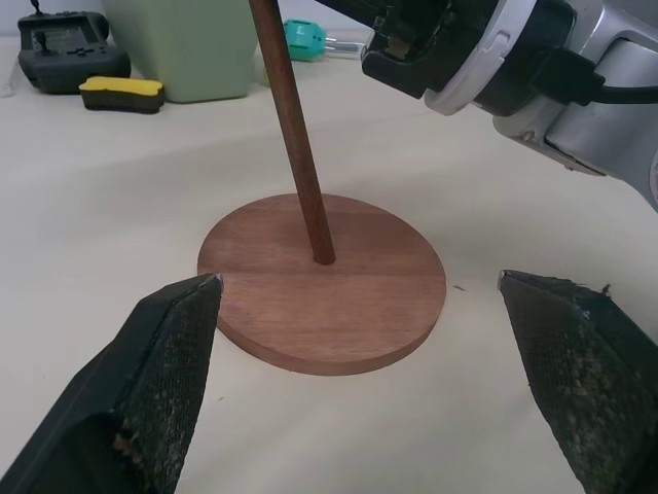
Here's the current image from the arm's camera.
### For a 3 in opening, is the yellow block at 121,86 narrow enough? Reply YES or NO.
YES

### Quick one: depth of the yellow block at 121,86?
Its depth is about 15 in.

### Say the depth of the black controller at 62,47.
Roughly 16 in from the viewpoint.

